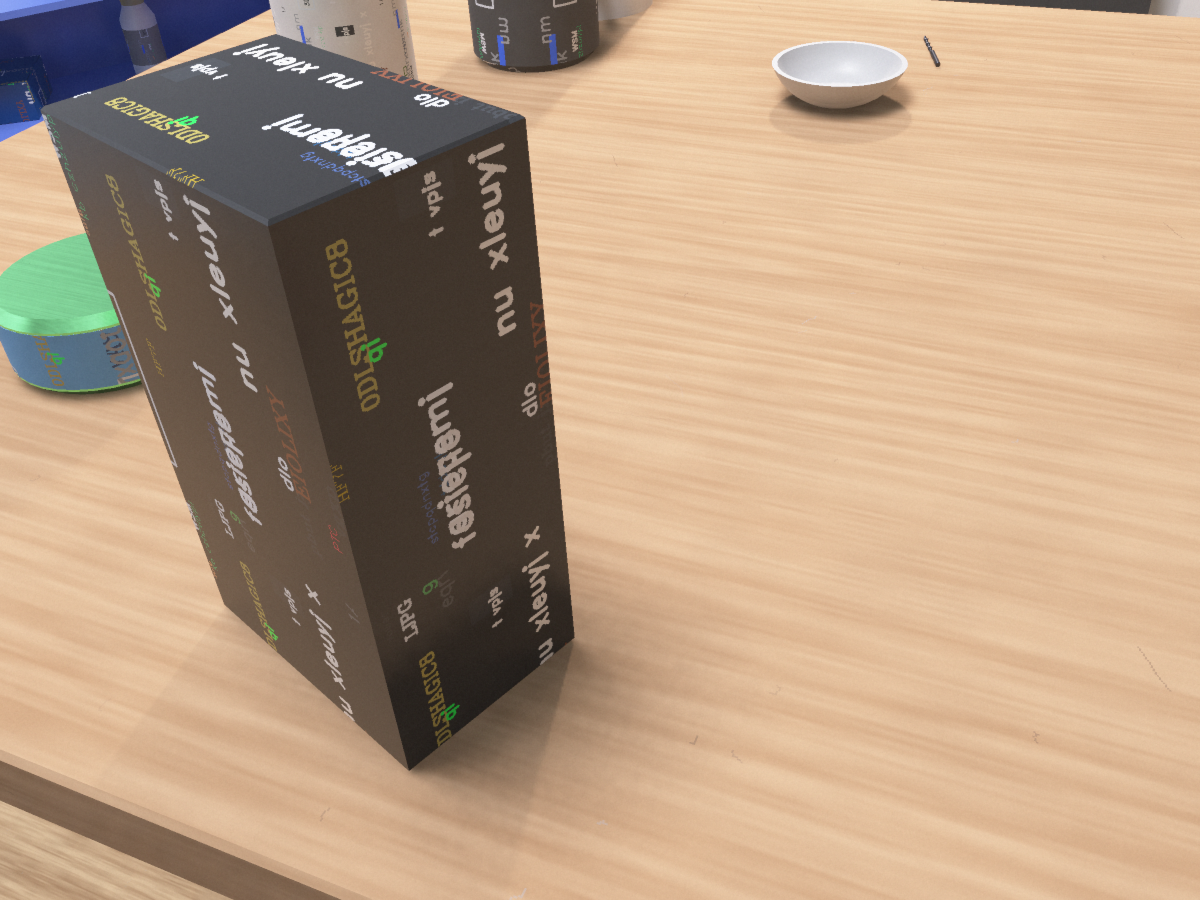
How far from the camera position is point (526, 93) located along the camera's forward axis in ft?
2.241

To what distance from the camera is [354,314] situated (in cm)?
21.6

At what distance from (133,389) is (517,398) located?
0.247 meters

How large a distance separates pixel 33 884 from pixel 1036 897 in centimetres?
124.4

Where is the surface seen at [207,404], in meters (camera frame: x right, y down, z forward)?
(-0.094, -0.011, 0.262)

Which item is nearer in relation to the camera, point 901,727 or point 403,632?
point 403,632

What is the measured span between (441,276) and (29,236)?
425 mm

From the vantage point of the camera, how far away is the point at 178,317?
248mm

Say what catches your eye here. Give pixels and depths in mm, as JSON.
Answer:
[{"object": "bowl", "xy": [839, 71], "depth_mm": 667}]

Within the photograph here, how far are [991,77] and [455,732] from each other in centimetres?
54.8

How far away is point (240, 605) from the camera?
0.330 metres

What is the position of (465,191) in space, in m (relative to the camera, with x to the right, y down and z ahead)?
(-0.027, -0.053, 0.224)

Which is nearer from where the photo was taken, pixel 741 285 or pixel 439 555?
pixel 439 555

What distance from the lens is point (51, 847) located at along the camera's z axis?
4.054 ft

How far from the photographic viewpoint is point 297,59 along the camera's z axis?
26.2cm

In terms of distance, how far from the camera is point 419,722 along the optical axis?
11.23 inches

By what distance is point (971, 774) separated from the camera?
28.2cm

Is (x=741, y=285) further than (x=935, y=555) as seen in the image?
Yes
